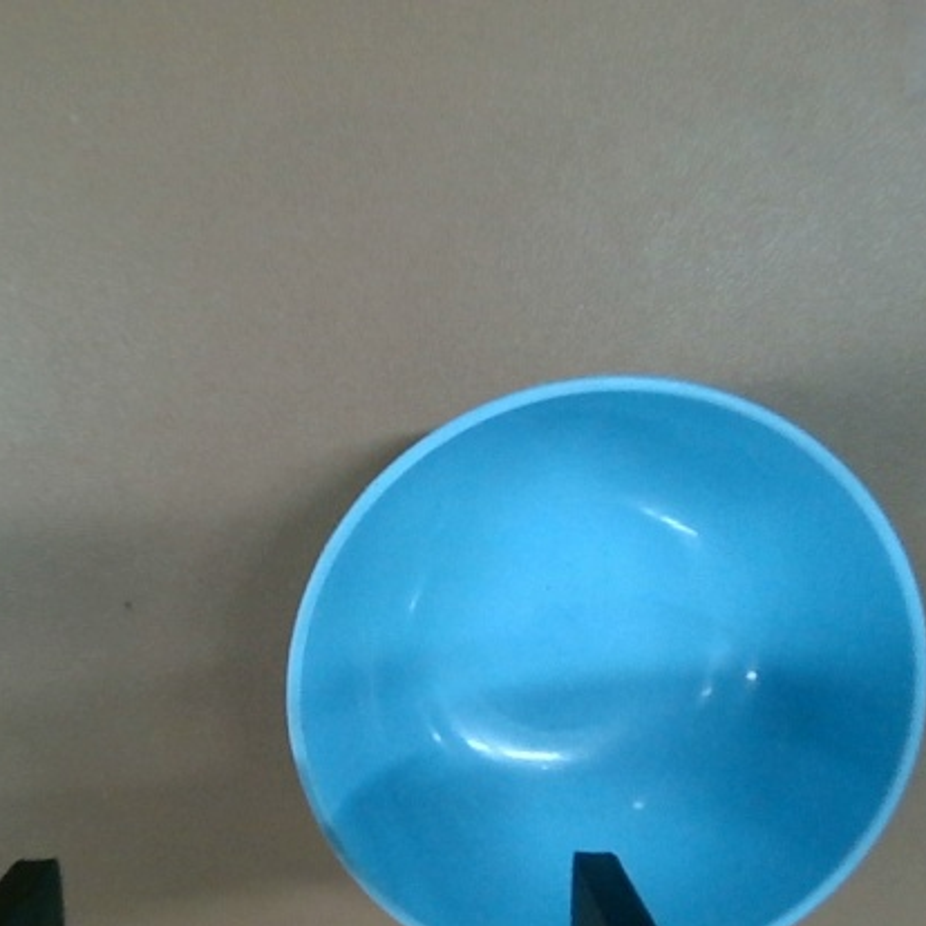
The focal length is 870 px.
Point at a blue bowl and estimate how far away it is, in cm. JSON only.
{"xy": [616, 620], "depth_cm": 22.7}
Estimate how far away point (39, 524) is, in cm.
23.0
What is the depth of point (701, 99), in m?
0.212
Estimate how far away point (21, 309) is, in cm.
22.2
